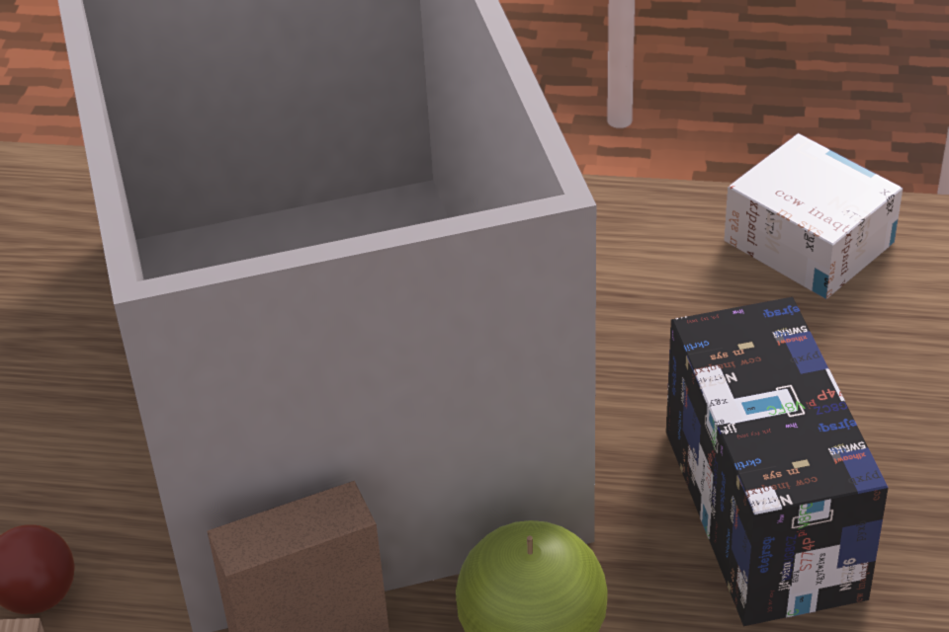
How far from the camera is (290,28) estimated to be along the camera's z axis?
103.6 centimetres

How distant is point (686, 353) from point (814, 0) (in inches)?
59.03

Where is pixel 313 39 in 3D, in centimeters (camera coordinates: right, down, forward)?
(-8.8, -15.3, 104.5)

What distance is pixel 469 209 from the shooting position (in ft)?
3.38

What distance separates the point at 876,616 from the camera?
0.90 metres

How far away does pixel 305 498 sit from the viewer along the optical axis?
840 mm

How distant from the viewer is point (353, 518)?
0.83 meters

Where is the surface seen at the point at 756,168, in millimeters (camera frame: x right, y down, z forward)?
(159, -83, 1071)

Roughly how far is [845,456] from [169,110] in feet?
1.40

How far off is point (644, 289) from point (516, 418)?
0.744 feet

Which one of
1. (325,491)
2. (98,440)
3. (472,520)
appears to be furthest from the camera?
(98,440)

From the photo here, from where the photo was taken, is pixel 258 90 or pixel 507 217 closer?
pixel 507 217

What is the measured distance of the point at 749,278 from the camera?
106.7 centimetres

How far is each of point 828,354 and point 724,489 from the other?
0.17m

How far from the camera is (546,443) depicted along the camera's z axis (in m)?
0.88

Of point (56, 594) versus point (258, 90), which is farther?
point (258, 90)

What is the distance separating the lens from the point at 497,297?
805 mm
